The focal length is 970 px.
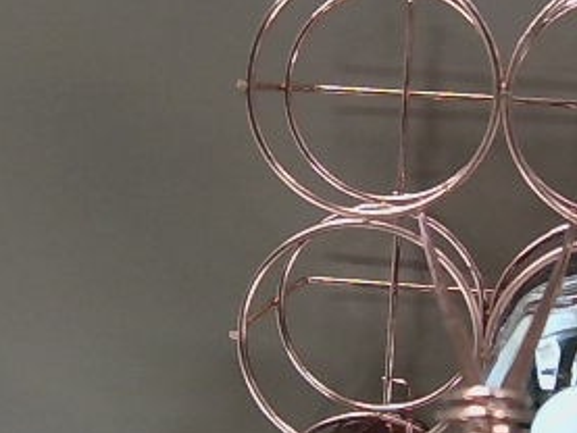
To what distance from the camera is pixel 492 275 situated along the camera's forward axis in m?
0.443

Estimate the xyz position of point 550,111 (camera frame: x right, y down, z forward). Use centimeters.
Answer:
(11.7, -4.7, 42.7)

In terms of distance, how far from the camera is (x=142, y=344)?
49.1 cm

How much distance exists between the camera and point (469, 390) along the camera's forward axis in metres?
0.310

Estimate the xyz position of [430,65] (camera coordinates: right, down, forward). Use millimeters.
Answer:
(64, -68, 439)

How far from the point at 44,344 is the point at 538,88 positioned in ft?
0.904

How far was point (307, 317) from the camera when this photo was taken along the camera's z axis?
0.468 meters

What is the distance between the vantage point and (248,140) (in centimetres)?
46.4

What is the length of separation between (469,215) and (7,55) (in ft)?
0.775

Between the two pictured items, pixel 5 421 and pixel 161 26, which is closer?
pixel 161 26

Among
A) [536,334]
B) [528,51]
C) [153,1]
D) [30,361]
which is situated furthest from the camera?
[30,361]

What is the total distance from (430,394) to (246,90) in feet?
0.549

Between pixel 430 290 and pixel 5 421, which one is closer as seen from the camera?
pixel 430 290

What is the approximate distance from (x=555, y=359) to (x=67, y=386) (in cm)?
28.7

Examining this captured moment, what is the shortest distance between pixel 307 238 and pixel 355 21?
0.102m

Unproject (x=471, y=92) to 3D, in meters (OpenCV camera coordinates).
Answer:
(0.083, -0.056, 0.435)

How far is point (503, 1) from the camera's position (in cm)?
42.7

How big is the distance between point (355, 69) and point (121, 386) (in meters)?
0.198

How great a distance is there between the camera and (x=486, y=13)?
0.430m

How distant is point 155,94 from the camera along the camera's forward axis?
1.550 ft

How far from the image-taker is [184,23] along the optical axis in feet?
1.524

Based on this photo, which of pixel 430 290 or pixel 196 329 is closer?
pixel 430 290

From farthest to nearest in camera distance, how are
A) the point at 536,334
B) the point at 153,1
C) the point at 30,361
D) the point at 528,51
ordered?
the point at 30,361, the point at 153,1, the point at 528,51, the point at 536,334
